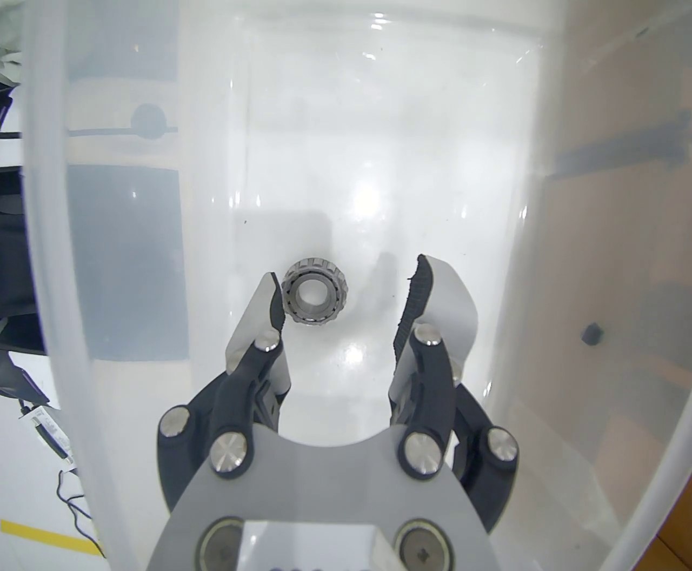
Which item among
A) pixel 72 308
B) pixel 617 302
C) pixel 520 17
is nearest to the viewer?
pixel 617 302

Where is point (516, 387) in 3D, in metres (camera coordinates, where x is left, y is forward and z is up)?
(-0.108, 0.152, -0.070)

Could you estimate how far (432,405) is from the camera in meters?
0.066

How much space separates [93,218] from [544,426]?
0.934 feet

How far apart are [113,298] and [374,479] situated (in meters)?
0.187

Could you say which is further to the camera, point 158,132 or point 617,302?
point 158,132

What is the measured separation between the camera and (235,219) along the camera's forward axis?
0.485ft

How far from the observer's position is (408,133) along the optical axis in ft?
0.454

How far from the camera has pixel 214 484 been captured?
0.053 meters

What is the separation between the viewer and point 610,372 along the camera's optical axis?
97 millimetres

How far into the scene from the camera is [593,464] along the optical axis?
99mm

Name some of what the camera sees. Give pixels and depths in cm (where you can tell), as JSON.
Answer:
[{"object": "steel tapered roller bearing", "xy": [316, 293], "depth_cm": 14.7}, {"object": "transparent bin", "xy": [48, 217]}]

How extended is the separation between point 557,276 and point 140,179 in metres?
0.234

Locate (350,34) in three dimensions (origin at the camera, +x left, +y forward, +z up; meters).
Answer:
(-0.006, 0.129, 0.124)

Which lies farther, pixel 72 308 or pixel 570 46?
pixel 72 308

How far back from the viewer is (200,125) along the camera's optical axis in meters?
0.138

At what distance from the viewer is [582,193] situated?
114mm
